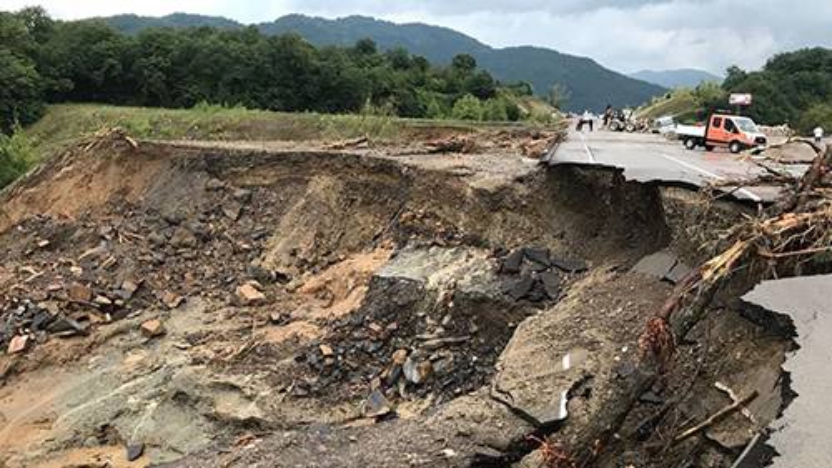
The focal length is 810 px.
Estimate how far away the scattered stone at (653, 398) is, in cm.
697.7
